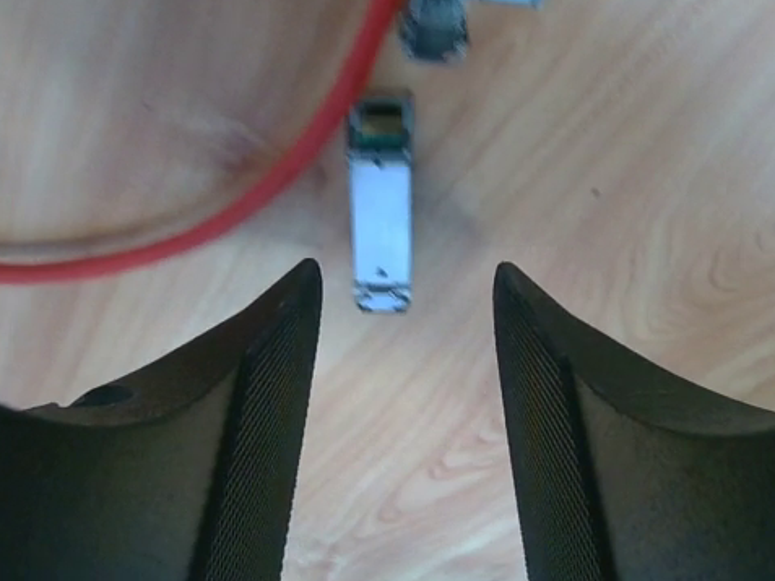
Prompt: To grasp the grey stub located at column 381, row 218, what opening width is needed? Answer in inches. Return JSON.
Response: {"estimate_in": 0.5}

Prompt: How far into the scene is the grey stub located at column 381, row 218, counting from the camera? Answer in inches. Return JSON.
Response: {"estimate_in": 5.6}

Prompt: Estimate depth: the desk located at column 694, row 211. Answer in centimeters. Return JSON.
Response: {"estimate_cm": 15.2}

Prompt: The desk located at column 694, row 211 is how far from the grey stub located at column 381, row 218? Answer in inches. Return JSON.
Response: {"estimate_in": 3.0}

